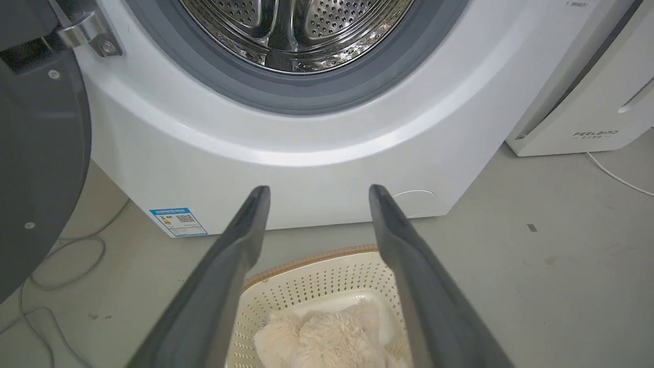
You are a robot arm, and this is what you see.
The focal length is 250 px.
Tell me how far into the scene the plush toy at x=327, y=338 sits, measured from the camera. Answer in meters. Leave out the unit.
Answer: 0.279
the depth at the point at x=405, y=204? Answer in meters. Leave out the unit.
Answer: 0.509
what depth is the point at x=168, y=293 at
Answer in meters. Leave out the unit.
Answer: 0.485
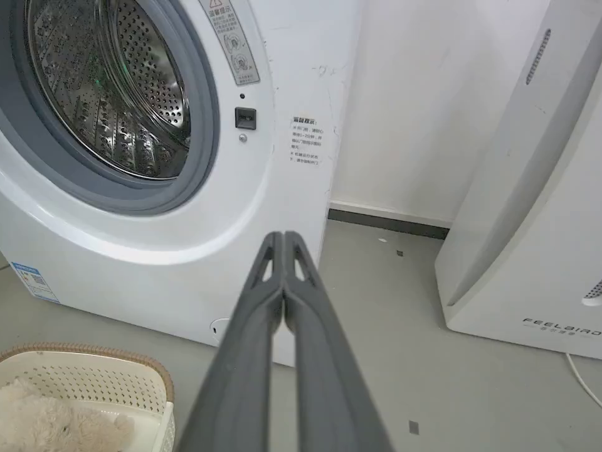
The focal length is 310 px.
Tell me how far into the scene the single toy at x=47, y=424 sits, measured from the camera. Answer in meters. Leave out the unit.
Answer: 0.330
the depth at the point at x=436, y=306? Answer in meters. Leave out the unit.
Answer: 0.766
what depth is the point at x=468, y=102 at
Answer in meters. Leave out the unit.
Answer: 0.719
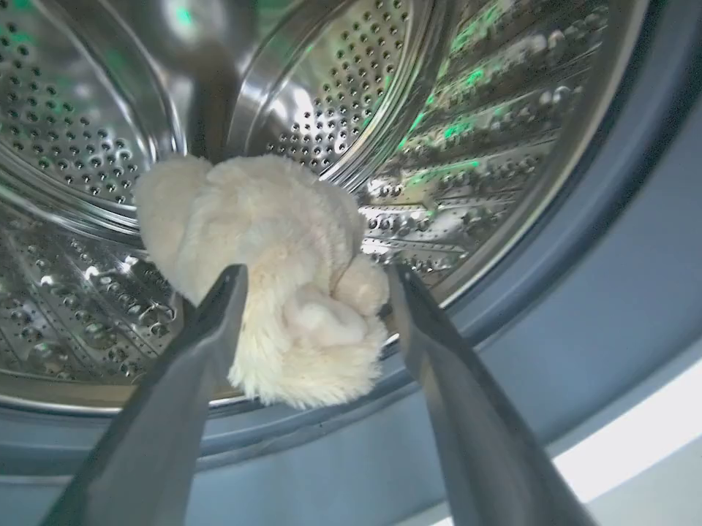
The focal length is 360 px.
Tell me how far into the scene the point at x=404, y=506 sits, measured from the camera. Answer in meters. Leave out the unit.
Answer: 0.167
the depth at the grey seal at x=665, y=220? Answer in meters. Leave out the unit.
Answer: 0.157
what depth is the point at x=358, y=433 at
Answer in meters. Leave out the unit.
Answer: 0.197
